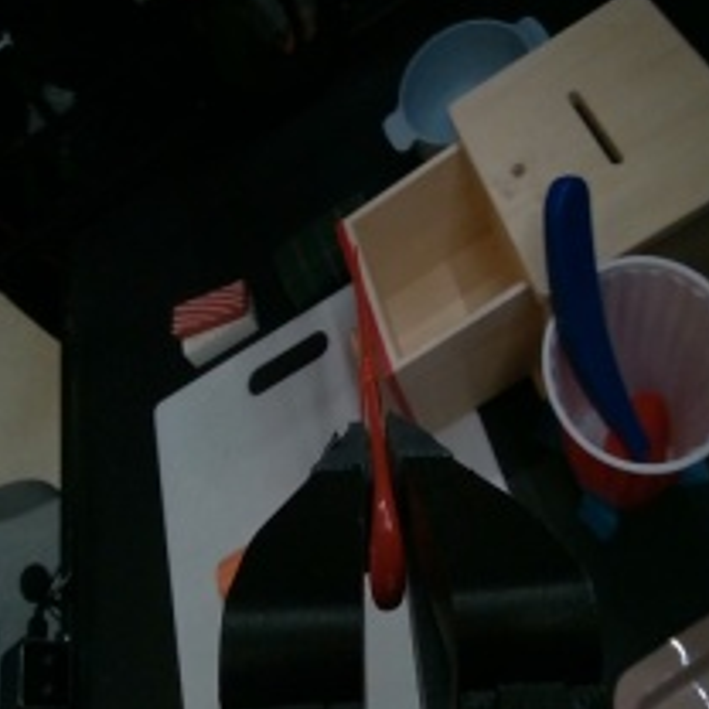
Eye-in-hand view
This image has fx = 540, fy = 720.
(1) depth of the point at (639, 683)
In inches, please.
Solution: approx. 12.8 in
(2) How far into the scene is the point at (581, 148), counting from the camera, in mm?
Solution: approx. 359 mm
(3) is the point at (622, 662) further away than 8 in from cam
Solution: yes
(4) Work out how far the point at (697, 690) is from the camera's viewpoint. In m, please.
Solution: approx. 0.321 m
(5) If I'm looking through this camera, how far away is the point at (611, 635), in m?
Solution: approx. 0.343 m
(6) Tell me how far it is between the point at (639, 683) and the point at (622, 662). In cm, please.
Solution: approx. 1.3 cm
